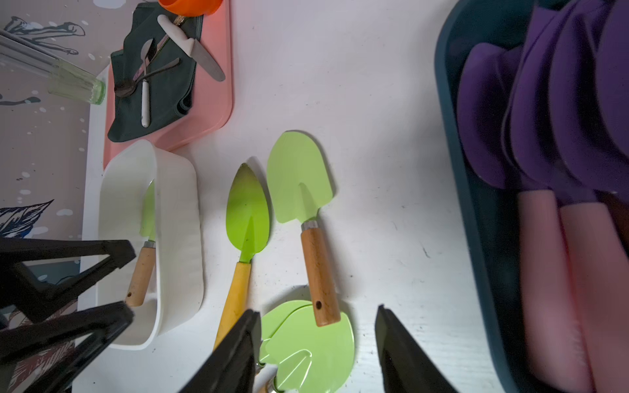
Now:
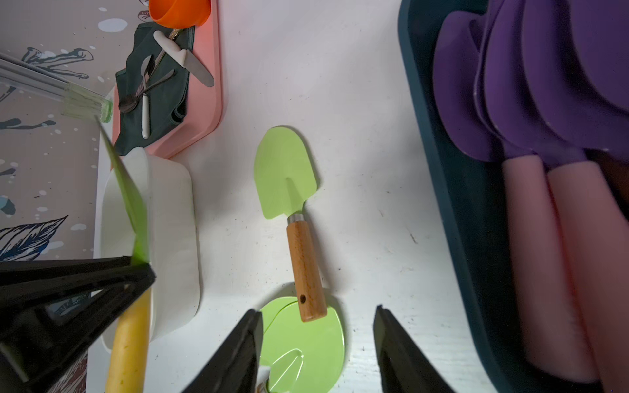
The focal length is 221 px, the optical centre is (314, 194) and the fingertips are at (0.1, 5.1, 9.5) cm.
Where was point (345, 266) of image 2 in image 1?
[357, 274]
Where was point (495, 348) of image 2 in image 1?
[508, 359]
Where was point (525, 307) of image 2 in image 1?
[533, 326]
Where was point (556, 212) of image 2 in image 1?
[566, 246]
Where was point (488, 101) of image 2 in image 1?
[513, 136]
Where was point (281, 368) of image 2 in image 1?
[289, 367]
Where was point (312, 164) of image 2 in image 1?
[328, 172]
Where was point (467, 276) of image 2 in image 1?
[489, 297]
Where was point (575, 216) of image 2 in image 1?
[584, 252]
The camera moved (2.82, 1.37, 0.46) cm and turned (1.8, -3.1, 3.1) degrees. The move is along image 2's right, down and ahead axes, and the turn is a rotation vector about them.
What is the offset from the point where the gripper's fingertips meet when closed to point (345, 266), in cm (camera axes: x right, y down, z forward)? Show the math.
Match in image 1: (357, 274)
Lens distortion: small
Without the rotation = (357, 274) rotated by (-1.8, 3.1, -3.1) degrees = (375, 280)
Parallax in x = 375 - 345 = 30 px
Pixels from centre = 375 - 314 = 61 px
Depth = (focal length * move right - pixels from centre * move ahead) / parallax = (221 * 2.82 - 61 * 0.46) / 30 = (623.22 - 28.06) / 30 = 595.16 / 30 = 19.8 cm
Right of the camera: about 2.8 cm
Down from the camera: about 6.0 cm
From the fingertips = (right, down, depth) - fingertips = (2.8, 6.0, 19.8) - (0.1, 5.1, 9.5) = (2.7, 0.9, 10.3) cm
Between the fingers? no
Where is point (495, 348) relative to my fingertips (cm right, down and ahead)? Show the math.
Match in image 1: (508, 359)
Lens distortion: small
Without the rotation = (508, 359) rotated by (-1.8, 3.1, -3.1) degrees = (545, 367)
Parallax in x = 545 - 495 = 50 px
Pixels from centre = 545 - 314 = 231 px
Depth = (focal length * move right - pixels from centre * move ahead) / parallax = (221 * 2.82 - 231 * 0.46) / 50 = (623.22 - 106.26) / 50 = 516.96 / 50 = 10.3 cm
Right of the camera: about 8.4 cm
Down from the camera: about 6.7 cm
From the fingertips = (right, down, depth) - fingertips = (8.4, 6.7, 10.3) - (0.1, 5.1, 9.5) = (8.3, 1.6, 0.8) cm
Between the fingers? no
